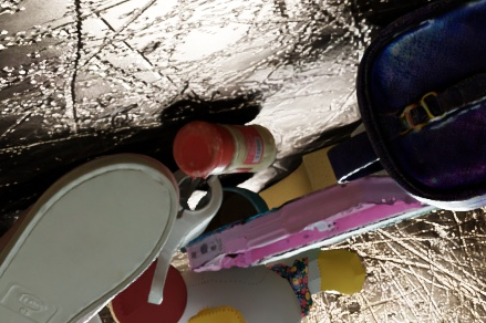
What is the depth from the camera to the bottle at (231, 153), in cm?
79.6
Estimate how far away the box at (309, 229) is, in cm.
92.9
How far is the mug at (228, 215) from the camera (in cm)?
116.2
